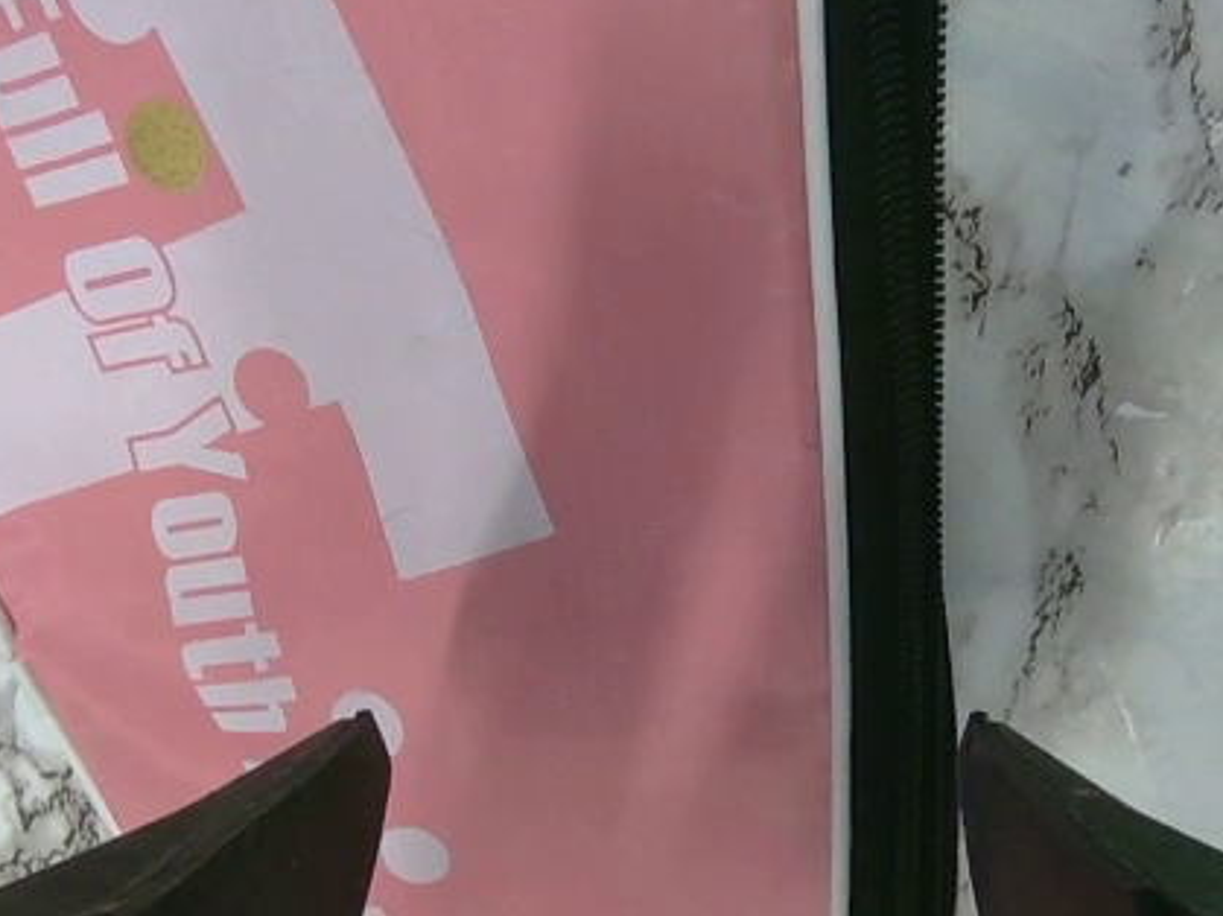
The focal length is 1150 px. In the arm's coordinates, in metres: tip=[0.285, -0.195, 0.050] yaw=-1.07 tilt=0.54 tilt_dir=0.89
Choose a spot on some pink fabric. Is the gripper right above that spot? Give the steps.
Pink fabric: pixel (596, 476)
Where the gripper would land: (706, 685)
Error right in the picture: about -0.015 m
Error up in the picture: about 0.030 m
Picture right, in the arm's axes = (cos(yaw), sin(yaw)) = (cos(-1.07), sin(-1.07)) = (0.480, -0.877)
Picture up, in the arm's axes = (-sin(yaw), cos(yaw)) = (0.877, 0.480)
Move = error right * picture right + error up * picture up = -0.015 * (0.480, -0.877) + 0.030 * (0.877, 0.480) = (0.019, 0.028) m
New position = tip + move = (0.285, -0.195) + (0.019, 0.028) = (0.304, -0.167) m
Length of the move = sqrt(0.019^2 + 0.028^2) = 0.034 m
Lined up (within 0.02 m)? 0.034 >= 0.02, so no
